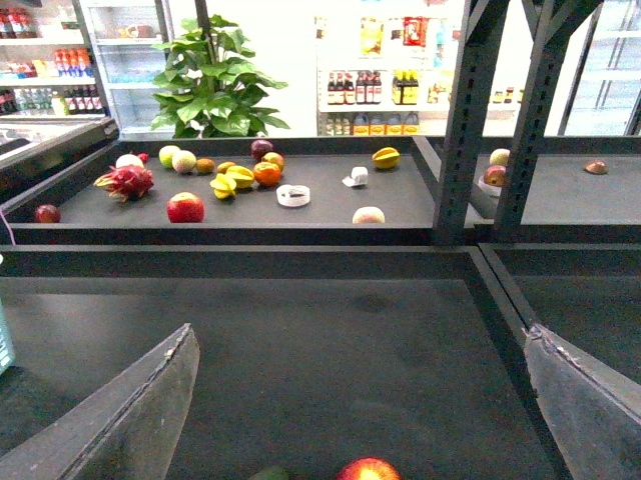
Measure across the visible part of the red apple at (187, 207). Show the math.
True size ~ 10.2 cm
Edges: (166, 207), (203, 207)
Apparent size = 203 - 166 = 37 px
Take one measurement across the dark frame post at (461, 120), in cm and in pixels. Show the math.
True size ~ 6.8 cm
Edges: (448, 118), (484, 124)
Apparent size = sqrt((484 - 448)**2 + (124 - 118)**2) = 36 px
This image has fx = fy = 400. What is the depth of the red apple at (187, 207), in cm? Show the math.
Depth = focal length * true size / apparent size = 400 * 10.2 / 37 = 110.3 cm
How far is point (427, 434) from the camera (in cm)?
57.1
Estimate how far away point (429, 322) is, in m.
0.768
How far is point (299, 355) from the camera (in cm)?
70.1
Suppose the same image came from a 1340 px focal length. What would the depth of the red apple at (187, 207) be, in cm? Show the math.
Depth = focal length * true size / apparent size = 1340 * 10.2 / 37 = 369.4 cm
